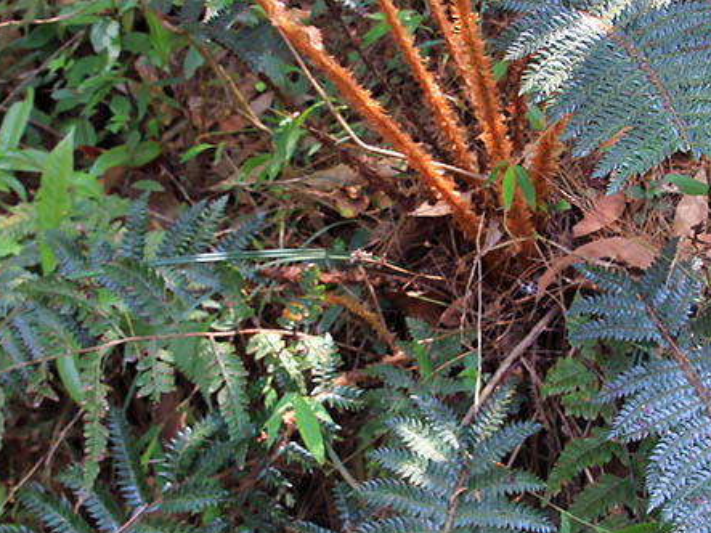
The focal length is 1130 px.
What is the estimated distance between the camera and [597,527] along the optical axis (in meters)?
1.55

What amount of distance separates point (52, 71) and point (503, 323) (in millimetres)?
1131

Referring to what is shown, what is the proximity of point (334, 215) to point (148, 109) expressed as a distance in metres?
0.52

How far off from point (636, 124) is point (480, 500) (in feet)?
1.81

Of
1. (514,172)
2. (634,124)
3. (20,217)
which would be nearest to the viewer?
(634,124)

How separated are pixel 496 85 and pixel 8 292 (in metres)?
0.81

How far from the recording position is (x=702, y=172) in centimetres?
176

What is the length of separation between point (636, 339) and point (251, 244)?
28.2 inches

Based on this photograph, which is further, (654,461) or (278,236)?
(278,236)

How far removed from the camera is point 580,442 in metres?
1.61

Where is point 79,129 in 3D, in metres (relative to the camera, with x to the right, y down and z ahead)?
(-0.55, -0.27, 2.25)

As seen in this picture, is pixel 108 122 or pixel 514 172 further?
pixel 108 122

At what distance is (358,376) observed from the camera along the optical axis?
5.90 ft

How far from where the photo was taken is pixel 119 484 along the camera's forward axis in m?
1.87

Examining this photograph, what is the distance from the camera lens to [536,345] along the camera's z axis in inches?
70.3

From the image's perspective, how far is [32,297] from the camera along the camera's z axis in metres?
1.70

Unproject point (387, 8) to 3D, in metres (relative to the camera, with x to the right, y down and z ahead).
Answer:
(0.05, -0.38, 1.64)

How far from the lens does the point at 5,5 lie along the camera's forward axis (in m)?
2.45

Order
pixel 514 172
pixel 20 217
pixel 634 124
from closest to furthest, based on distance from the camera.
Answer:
1. pixel 634 124
2. pixel 514 172
3. pixel 20 217

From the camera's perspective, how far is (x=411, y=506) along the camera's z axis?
1.54 m

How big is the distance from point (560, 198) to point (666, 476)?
0.55 m

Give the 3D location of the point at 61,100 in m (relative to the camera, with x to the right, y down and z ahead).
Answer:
(-0.59, -0.34, 2.28)

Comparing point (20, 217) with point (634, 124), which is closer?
point (634, 124)
